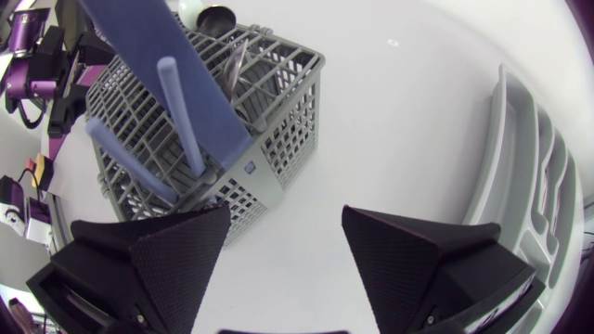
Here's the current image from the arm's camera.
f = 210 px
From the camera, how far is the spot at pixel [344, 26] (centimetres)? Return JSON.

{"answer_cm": 30.8}

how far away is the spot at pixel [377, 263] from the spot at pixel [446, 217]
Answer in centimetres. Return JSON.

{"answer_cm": 16.6}

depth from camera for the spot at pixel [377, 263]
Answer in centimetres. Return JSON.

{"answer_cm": 7.1}

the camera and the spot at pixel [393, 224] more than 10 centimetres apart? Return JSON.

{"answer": false}

